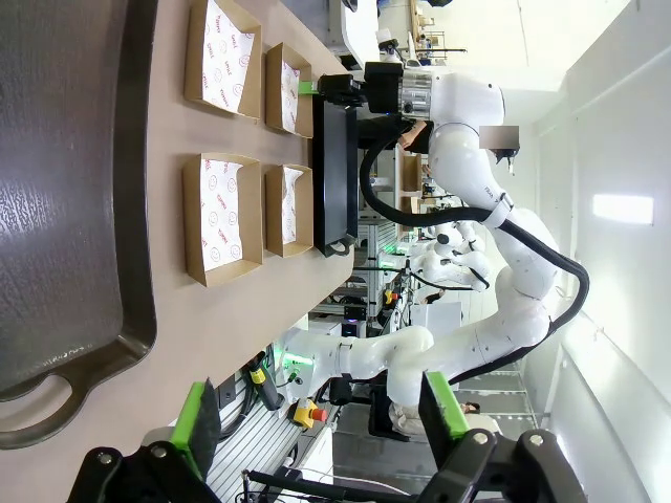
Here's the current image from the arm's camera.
The range from the camera to the spot at pixel (159, 250) is 36.1 cm.
The picture puts the spot at pixel (604, 402) at a depth of 236.1 cm.
The Euclidean distance from the spot at pixel (604, 402) to the spot at pixel (581, 39) measures 361.3 cm.
For the spot at pixel (594, 43) versus the spot at pixel (470, 107), the deeper object is the spot at pixel (594, 43).
As the crow flies, the spot at pixel (134, 122) to the spot at pixel (231, 260) is 24.2 cm.
The spot at pixel (581, 39) is at a depth of 294.1 cm.
The spot at pixel (231, 260) is at a depth of 49.1 cm.
The spot at pixel (470, 107) and the spot at pixel (594, 43) are 327.3 cm apart.
